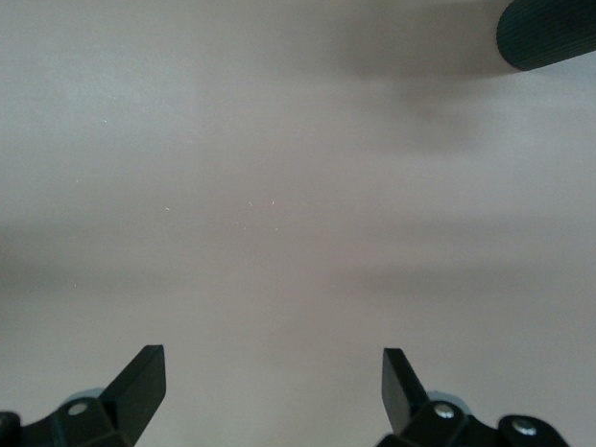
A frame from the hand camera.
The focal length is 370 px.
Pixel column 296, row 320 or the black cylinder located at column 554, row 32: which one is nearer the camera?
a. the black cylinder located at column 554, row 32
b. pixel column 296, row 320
a.
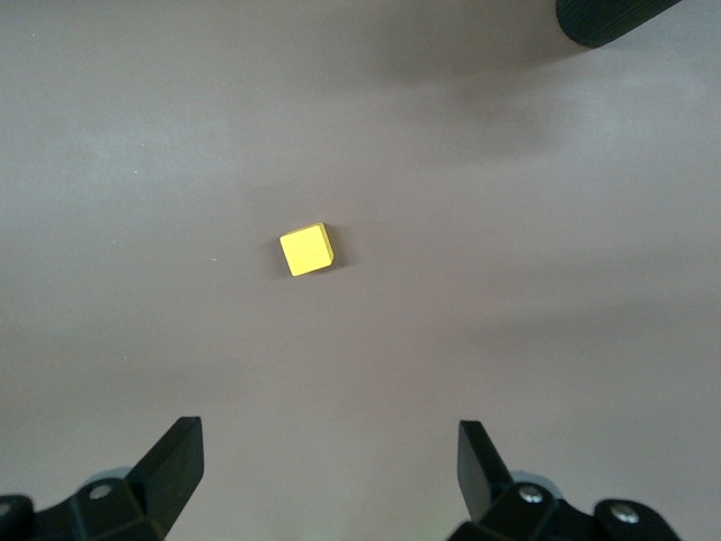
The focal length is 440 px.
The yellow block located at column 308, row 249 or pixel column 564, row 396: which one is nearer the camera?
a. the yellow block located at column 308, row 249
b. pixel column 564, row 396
a.
